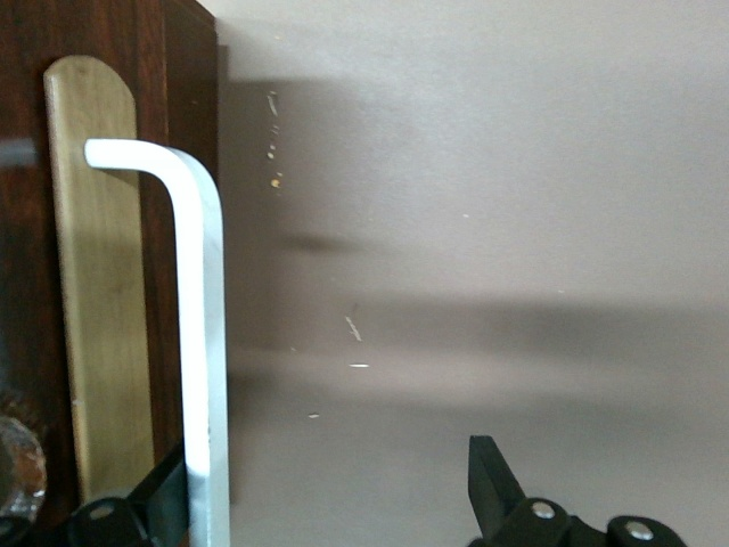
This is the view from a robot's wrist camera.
The lateral and vertical move bringing the gripper in line with the white handle is four centimetres left and nine centimetres up.
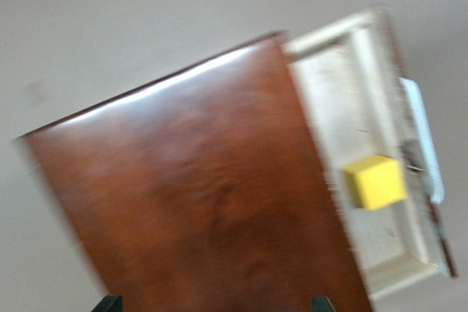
The lateral and vertical move bringing the gripper in line with the yellow block is seventeen centimetres right and five centimetres up.
